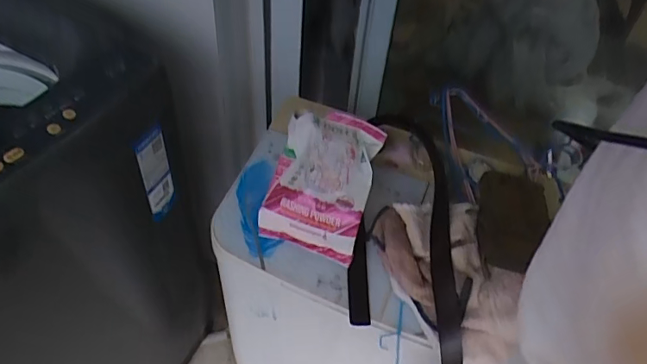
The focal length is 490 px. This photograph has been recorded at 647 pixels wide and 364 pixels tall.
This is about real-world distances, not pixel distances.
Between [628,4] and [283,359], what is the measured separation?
2149mm

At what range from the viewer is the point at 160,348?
1.305 metres

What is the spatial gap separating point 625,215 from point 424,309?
0.523 metres

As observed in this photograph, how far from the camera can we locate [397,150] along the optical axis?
2.969 ft

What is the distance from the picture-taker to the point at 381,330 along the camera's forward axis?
0.727 m

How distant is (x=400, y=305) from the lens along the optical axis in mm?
734

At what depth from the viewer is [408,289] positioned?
705 millimetres

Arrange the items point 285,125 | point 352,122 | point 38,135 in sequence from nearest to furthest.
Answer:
1. point 38,135
2. point 352,122
3. point 285,125

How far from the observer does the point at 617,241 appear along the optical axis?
235 mm

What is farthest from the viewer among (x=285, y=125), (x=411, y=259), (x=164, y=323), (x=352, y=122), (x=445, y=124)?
(x=164, y=323)

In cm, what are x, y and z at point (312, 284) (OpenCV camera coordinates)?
(-1.7, 16.2, 77.1)

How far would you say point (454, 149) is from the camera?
89.4cm

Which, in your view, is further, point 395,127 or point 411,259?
point 395,127

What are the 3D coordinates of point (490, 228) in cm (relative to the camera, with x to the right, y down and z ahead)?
(26.0, 7.2, 75.9)

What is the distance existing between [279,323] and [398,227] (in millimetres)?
307

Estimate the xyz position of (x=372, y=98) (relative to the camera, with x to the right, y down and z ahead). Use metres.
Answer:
(0.115, -0.196, 1.148)

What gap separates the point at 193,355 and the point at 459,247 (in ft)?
3.111

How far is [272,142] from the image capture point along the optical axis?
3.131ft

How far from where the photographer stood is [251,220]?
833 millimetres

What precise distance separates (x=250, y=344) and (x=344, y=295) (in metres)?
0.377

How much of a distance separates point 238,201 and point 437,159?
368 millimetres

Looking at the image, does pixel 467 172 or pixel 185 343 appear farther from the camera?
pixel 185 343

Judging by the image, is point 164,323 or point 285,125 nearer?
point 285,125
